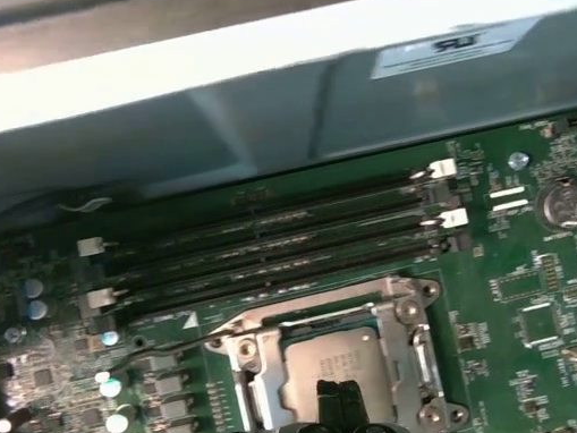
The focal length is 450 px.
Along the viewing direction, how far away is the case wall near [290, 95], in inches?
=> About 4 inches.
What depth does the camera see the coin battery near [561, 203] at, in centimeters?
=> About 19 centimeters.
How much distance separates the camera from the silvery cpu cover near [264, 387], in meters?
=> About 0.18 meters.
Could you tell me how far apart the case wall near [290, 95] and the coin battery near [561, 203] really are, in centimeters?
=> About 15 centimeters.
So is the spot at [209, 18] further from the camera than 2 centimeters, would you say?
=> Yes.
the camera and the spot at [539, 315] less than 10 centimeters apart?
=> No.
